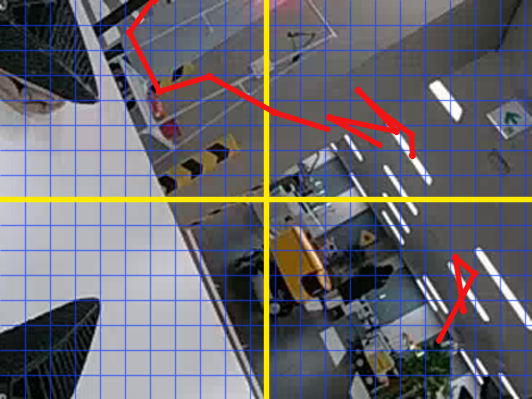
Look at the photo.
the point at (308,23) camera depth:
2.45 metres.
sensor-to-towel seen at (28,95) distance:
0.47 metres.
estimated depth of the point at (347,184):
10.48 metres.
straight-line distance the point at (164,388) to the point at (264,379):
3.07 metres.
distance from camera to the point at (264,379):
3.26 metres.
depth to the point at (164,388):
0.45 metres.
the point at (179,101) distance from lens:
2.58 metres.
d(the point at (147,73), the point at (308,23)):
1.11 metres.
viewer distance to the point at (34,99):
0.48 metres.
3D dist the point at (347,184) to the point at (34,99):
10.29 metres.
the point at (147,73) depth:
2.70 metres.
